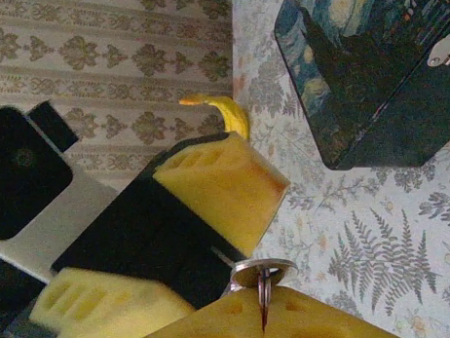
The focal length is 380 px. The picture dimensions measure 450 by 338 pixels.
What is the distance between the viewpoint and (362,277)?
14.74 inches

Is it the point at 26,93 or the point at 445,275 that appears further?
the point at 26,93

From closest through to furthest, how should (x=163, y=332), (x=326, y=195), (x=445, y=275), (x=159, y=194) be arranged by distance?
(x=163, y=332), (x=159, y=194), (x=445, y=275), (x=326, y=195)

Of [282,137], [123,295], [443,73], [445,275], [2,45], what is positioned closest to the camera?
[123,295]

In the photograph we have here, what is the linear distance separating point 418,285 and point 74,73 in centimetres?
70.1

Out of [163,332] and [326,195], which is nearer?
[163,332]

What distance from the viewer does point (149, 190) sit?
0.179 meters

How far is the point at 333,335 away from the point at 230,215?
89mm

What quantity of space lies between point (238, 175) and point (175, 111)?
698 millimetres

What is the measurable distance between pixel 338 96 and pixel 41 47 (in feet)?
2.181

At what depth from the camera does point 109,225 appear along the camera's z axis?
17.1 cm

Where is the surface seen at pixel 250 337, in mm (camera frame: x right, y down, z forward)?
(5, 30, 69)

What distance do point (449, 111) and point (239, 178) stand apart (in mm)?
180

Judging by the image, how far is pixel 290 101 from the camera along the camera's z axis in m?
0.526

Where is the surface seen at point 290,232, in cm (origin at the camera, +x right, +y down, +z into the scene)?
(9.1, 8.8, 52.8)

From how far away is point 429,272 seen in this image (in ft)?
0.954

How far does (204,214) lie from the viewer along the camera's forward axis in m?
0.167

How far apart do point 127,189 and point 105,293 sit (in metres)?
0.073

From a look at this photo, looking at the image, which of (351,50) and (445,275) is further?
(445,275)

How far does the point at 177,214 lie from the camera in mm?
181

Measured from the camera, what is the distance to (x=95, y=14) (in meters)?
0.773

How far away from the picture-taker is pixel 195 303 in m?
0.175

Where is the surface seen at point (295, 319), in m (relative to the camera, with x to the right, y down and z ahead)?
(0.014, 0.029, 0.073)
